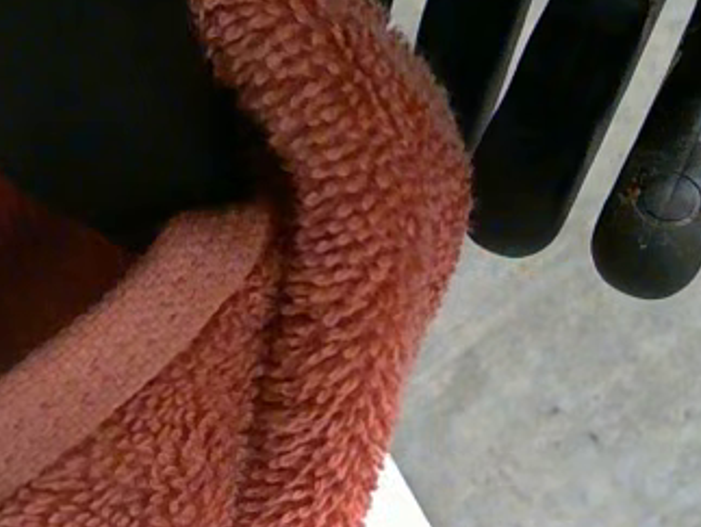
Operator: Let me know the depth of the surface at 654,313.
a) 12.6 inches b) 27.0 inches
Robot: b
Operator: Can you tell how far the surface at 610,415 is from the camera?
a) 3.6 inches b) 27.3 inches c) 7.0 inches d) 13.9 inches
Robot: b
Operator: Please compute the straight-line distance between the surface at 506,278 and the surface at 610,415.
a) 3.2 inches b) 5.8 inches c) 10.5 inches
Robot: b
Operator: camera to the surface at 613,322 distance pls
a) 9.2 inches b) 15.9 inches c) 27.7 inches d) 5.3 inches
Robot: c
